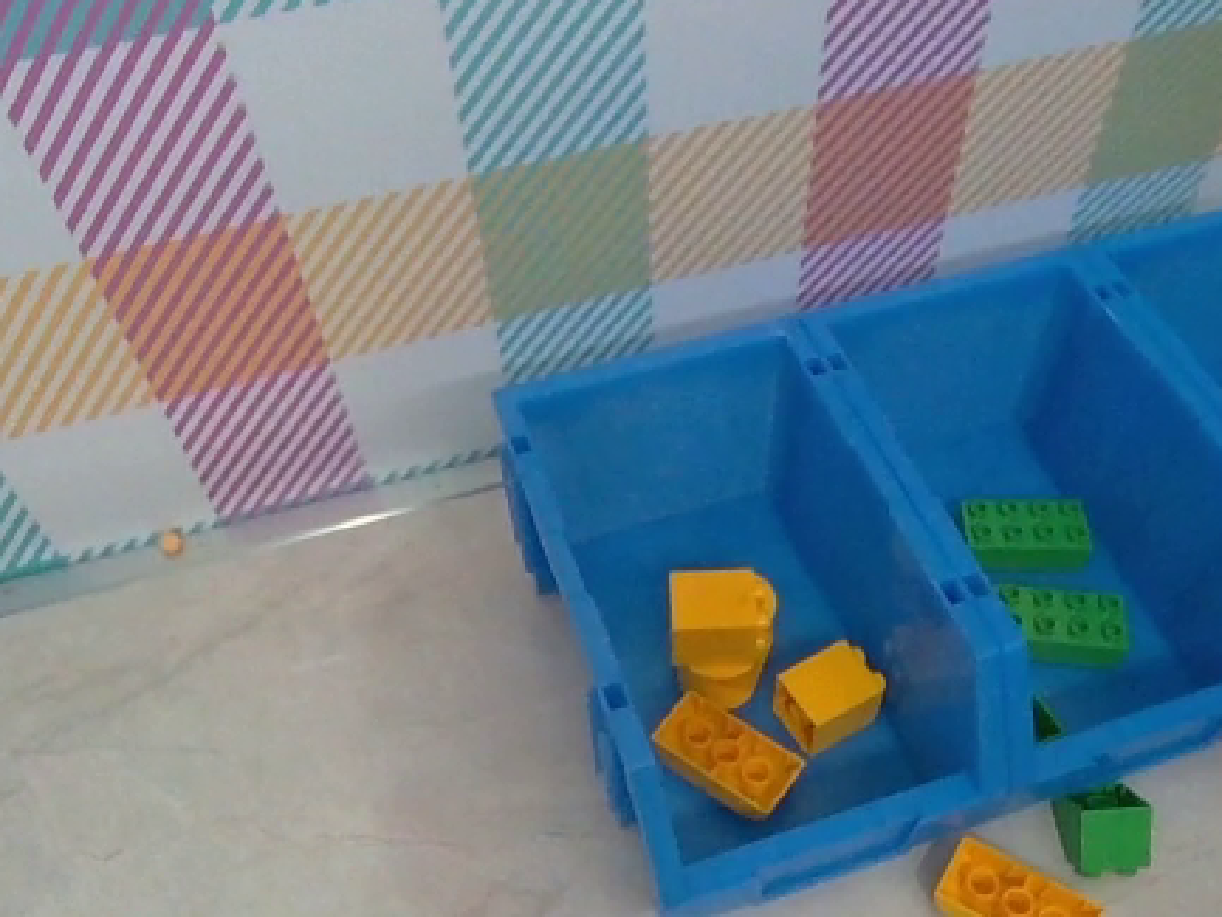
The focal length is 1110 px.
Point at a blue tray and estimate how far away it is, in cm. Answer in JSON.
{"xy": [808, 450], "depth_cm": 53.3}
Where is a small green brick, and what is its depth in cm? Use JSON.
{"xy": [1071, 624], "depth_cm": 53.7}
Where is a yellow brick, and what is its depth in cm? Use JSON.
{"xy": [706, 746], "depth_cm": 50.5}
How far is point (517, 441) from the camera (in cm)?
49.3
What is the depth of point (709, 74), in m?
0.512
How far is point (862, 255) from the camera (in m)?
0.630
